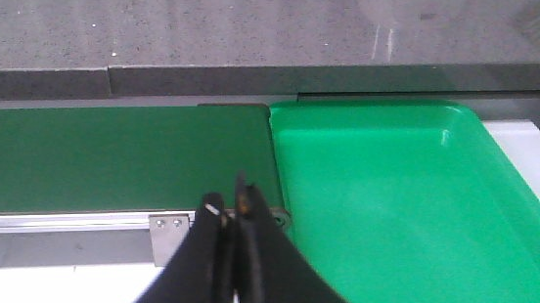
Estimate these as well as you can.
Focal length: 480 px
Measured from the fingertips, the green tray located at column 417, row 219 is 433 millimetres away.
